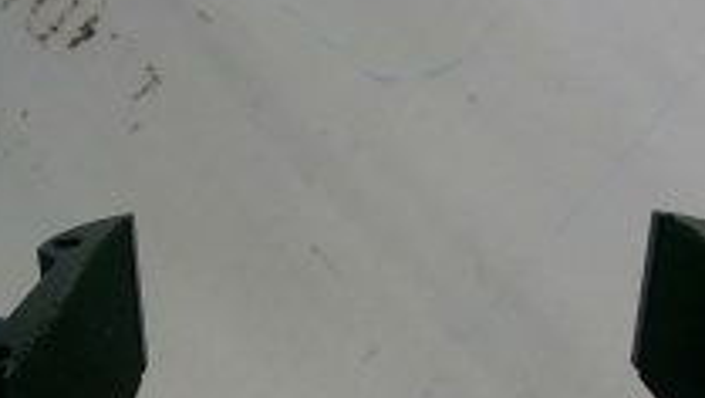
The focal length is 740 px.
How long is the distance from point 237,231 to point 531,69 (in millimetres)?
132

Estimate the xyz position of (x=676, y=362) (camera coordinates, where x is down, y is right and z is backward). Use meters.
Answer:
(0.022, 0.043, -0.099)

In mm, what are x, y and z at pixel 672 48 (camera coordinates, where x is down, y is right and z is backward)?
(-59, 126, -298)

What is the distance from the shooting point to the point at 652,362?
0.364 feet

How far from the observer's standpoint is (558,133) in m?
0.292

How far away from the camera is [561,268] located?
0.287m

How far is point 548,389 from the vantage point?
0.926ft

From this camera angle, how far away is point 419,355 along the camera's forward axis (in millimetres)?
282

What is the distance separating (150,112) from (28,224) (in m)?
0.064

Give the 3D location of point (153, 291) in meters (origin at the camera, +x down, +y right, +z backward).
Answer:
(0.036, -0.077, -0.279)

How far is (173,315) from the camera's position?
0.279 m

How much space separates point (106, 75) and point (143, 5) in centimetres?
3.2

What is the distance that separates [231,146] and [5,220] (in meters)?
0.093

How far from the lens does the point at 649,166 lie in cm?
29.3

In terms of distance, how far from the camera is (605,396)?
28.3 centimetres

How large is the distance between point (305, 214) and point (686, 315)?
19.8 centimetres

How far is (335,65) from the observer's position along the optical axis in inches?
11.44

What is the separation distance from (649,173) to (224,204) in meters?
0.166
